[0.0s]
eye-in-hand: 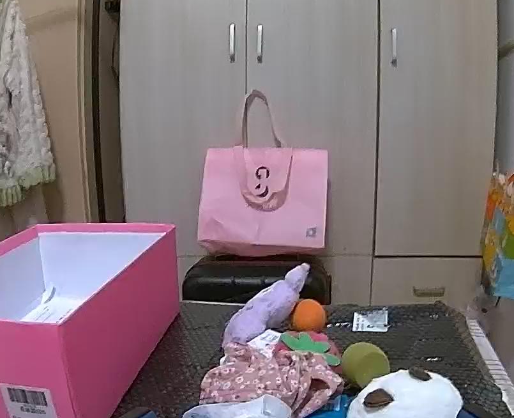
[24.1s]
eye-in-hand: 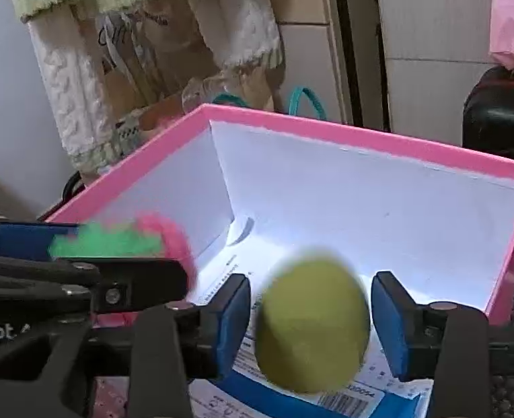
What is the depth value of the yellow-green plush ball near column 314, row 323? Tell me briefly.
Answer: Roughly 0.4 ft.
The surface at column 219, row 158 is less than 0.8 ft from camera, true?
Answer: No
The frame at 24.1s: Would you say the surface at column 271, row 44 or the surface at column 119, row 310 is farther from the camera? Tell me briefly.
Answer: Looks like the surface at column 271, row 44.
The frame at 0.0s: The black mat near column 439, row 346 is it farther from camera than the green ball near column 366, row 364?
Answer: Yes
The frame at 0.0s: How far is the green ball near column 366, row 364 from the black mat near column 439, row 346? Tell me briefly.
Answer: Close to 0.4 ft.
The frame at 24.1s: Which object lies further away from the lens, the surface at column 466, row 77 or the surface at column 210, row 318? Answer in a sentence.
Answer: The surface at column 466, row 77 is further.
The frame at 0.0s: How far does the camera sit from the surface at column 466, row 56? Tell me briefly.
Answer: Looks like 3.9 ft.
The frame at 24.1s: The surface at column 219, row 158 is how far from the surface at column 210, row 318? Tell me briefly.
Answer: About 0.8 ft apart.
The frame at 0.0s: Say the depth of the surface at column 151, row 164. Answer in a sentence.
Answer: The depth is 4.3 ft.
